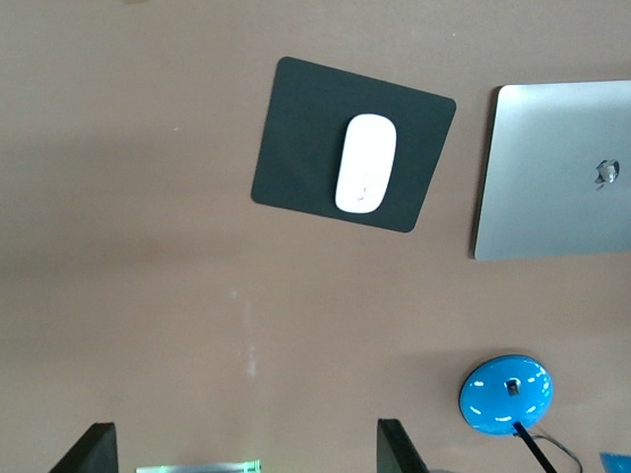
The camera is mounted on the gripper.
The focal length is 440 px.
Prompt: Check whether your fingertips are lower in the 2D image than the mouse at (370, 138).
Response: Yes

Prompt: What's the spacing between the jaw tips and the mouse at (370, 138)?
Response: Around 39.3 centimetres

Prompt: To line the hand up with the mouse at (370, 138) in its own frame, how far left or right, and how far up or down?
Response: Right by 11.3 centimetres, then up by 17.0 centimetres

